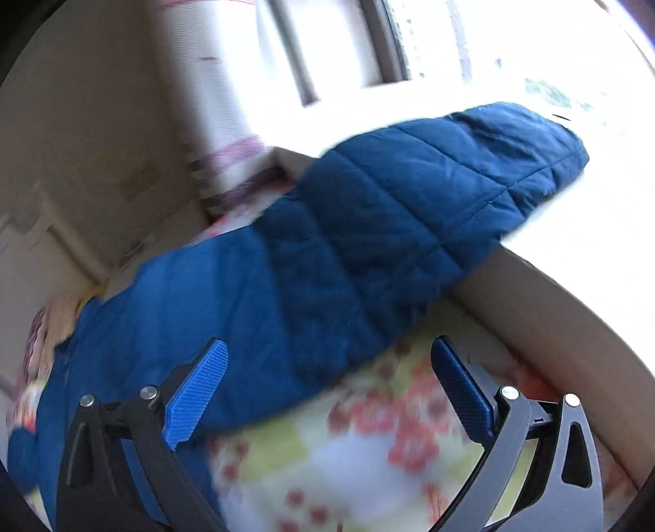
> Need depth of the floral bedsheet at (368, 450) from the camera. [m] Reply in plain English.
Relative to the camera, the floral bedsheet at (368, 450) sits at a depth of 0.118 meters.
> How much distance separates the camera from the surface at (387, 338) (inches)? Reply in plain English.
From the viewpoint of this photo, the surface at (387, 338) is 4.6 inches away.
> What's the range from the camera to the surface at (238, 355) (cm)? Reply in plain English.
Along the camera's viewing axis, the surface at (238, 355) is 15.2 centimeters out.
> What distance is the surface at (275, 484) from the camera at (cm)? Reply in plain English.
The camera sees the surface at (275, 484) at a depth of 11.3 centimeters.
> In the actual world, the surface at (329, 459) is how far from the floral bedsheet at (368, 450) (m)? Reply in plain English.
A string stretched from the surface at (329, 459) to the floral bedsheet at (368, 450) would measure 0.024 meters.
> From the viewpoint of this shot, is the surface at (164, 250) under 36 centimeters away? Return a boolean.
False
